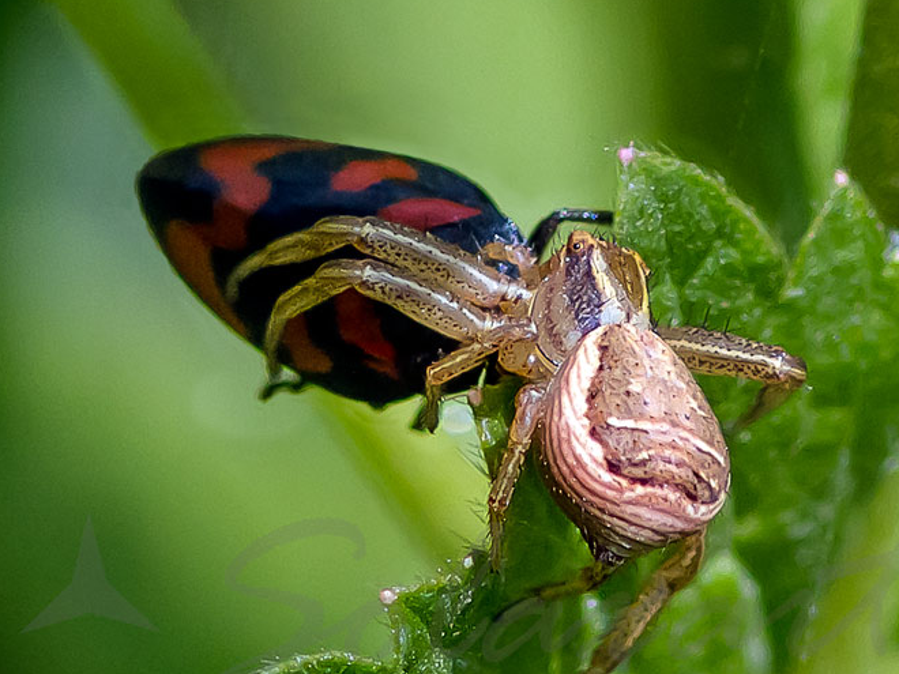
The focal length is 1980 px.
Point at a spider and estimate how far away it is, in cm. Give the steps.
Position in the image: (564, 396)
Edges: (333, 217), (707, 526)
Span in pixels = sqrt((707 - 333)^2 + (526 - 217)^2) = 485 px
True span ≈ 1.1 cm
Distance from the camera = focal length * true span / span in pixels = 1980 * 1.1 / 485 = 4.5 cm
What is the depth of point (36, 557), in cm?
6.4
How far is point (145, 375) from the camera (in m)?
0.065
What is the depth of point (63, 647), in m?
0.063
